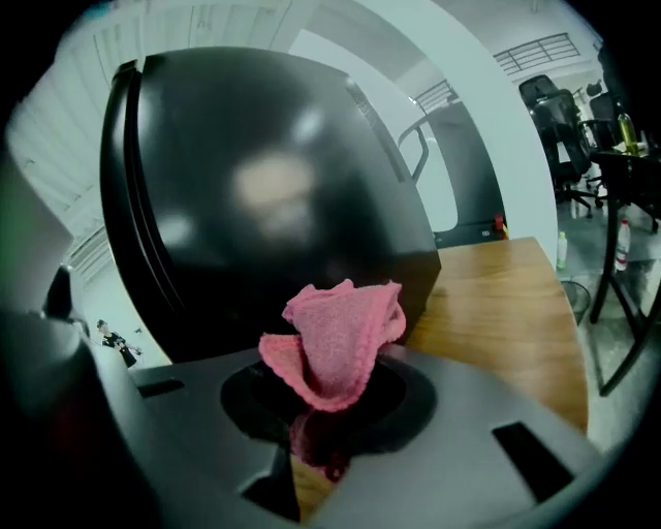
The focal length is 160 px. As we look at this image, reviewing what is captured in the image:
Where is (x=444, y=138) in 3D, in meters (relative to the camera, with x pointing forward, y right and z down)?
(0.698, 0.737, -0.787)

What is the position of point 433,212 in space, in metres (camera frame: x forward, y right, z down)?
(1.050, 0.812, -0.391)

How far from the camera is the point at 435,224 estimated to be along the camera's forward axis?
3.564 feet

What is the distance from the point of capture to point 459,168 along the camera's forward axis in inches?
28.97

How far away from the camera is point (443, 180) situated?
0.858 meters

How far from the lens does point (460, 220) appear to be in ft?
2.928

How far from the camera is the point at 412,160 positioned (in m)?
0.971

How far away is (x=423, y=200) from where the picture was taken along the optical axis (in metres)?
1.070

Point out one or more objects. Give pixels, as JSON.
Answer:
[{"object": "mini fridge", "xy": [258, 186]}, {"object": "wooden platform", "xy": [497, 301]}, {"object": "pink cloth", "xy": [340, 336]}]

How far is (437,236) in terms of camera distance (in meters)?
1.117

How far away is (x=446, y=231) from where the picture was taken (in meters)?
1.023
